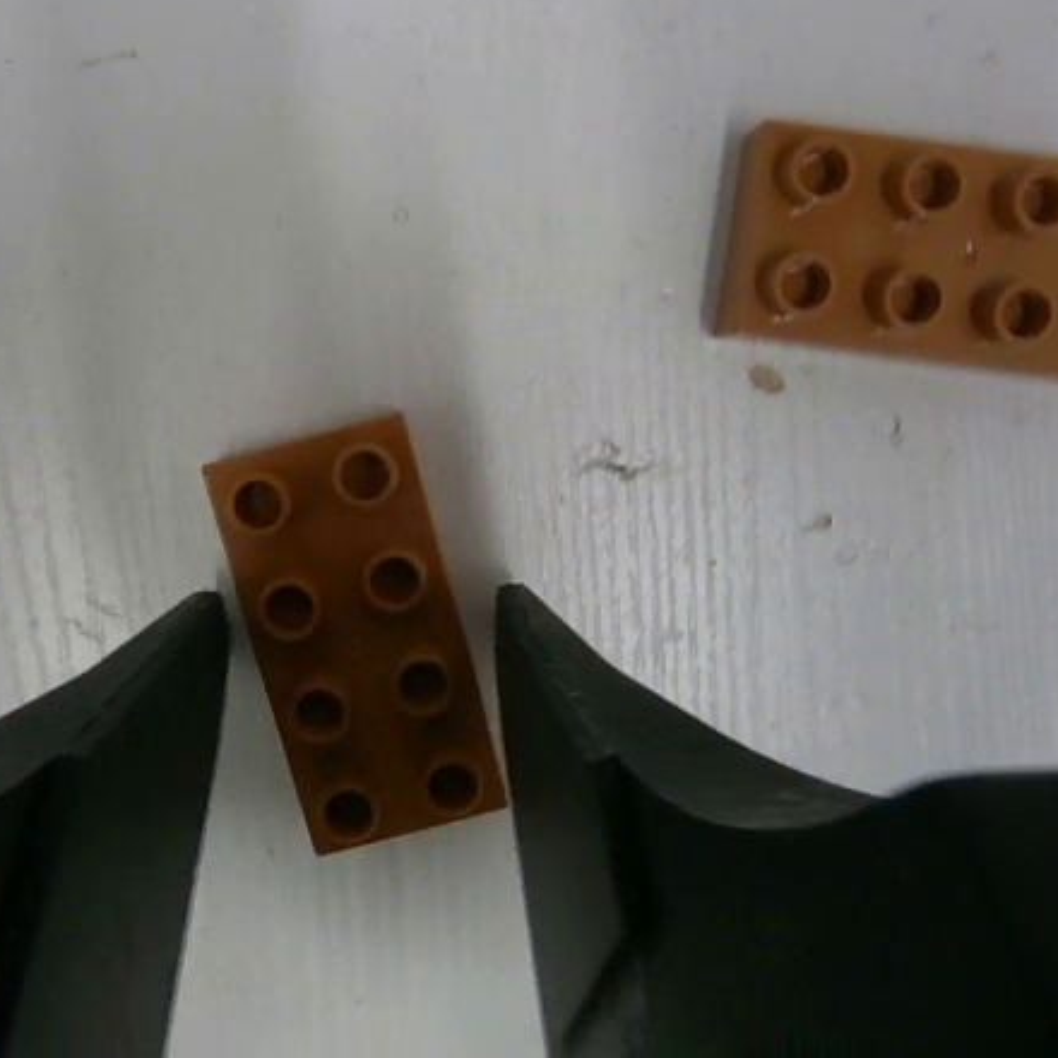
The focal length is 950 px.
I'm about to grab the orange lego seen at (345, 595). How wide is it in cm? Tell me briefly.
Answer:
The orange lego seen at (345, 595) measures 3.1 cm across.
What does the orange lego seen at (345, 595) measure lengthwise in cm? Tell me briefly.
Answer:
Along its longest axis, the orange lego seen at (345, 595) measures 6.3 cm.
